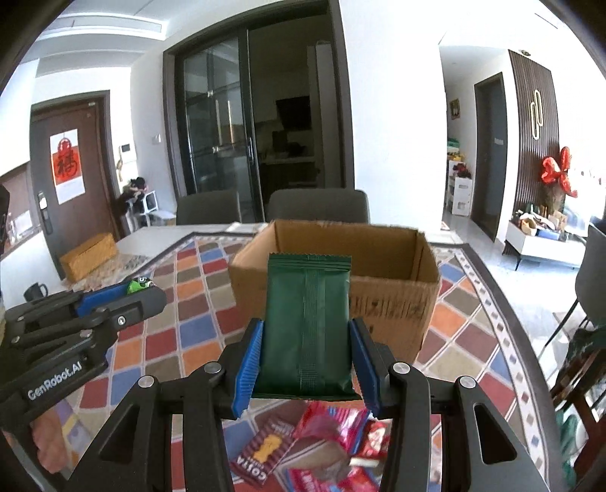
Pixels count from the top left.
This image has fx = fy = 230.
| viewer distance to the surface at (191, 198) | 1008 millimetres |
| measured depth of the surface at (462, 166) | 2826 millimetres |
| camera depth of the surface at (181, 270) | 572 millimetres |
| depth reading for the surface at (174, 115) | 1517 millimetres |
